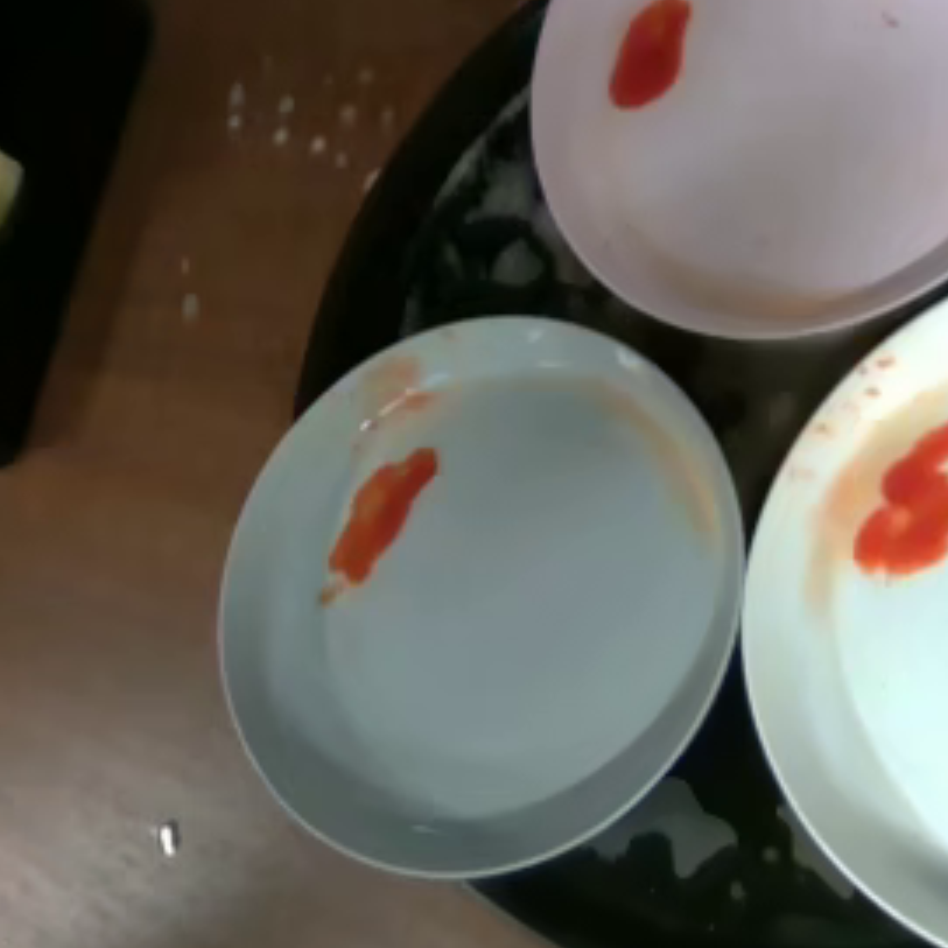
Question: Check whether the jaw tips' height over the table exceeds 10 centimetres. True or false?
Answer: True

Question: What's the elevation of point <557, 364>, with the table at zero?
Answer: About 1.6 centimetres

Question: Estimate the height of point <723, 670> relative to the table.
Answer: About 1.5 centimetres

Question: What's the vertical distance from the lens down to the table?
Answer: About 33.8 centimetres

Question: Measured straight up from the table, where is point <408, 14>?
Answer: About 0.0 centimetres

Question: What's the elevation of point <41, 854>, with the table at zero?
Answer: About 0.0 centimetres

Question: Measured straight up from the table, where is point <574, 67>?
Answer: About 2.7 centimetres

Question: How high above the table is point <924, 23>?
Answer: About 1.8 centimetres

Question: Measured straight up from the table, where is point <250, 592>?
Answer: About 3.7 centimetres

